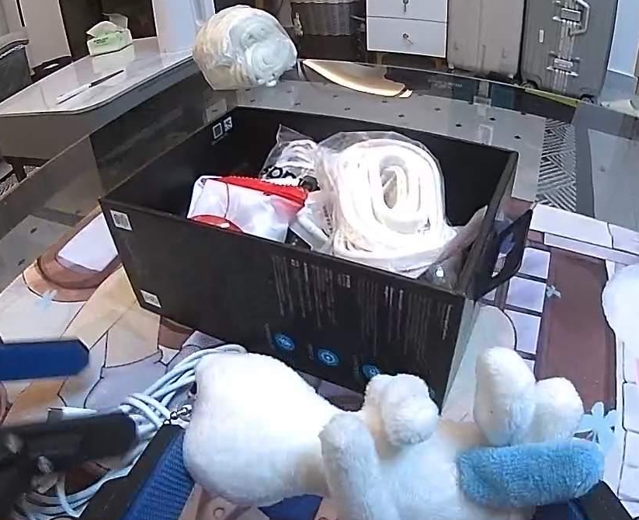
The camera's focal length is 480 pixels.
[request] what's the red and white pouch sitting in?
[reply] The open black box
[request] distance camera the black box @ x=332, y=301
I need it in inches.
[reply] 7.0 inches or so.
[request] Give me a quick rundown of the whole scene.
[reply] An open black box holding bagged white cable and a red and white pouch sits on a glass table with a patterned surface. A white plush toy with a blue band lies in front of it, near a bundle of pale cable and some dark and blue gripper-like parts. Behind are another table, white drawers and a grey suitcase.
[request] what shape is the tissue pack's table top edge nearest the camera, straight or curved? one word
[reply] Straight
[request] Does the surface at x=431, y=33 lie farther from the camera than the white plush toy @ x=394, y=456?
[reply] Yes.
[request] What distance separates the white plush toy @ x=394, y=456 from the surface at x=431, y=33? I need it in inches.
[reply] Roughly 78.9 inches.
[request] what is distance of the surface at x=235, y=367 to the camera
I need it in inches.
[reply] It's roughly 4.5 inches from the lens.
